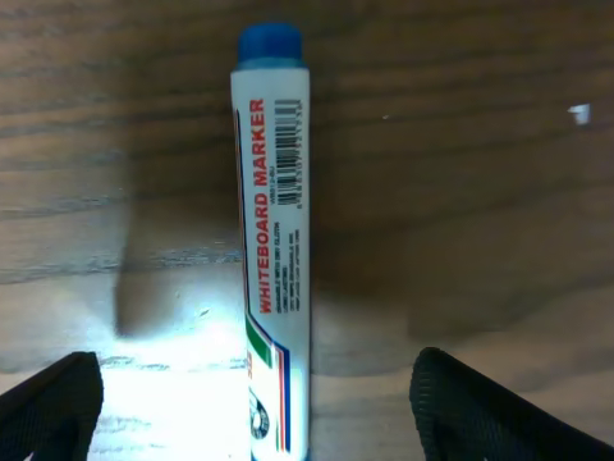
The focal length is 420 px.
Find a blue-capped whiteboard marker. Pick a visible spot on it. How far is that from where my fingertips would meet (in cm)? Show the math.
Where the fingertips would meet: at (251, 381), depth ≈ 9.5 cm
Blue-capped whiteboard marker: at (271, 74), depth ≈ 7.9 cm
Ahead = object depth - fingertip depth = 7.9 - 9.5 = -1.6 cm
Right of the fingertips ≈ 0.4 cm
Down from the fingertips ≈ -6.4 cm
Total distance = √(ahead² + right² + down²) = √((-1.6)² + 0.4² + (-6.4)²) = 6.6 cm
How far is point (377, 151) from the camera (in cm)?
9.7
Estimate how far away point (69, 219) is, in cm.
10.3
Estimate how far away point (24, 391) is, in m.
0.071
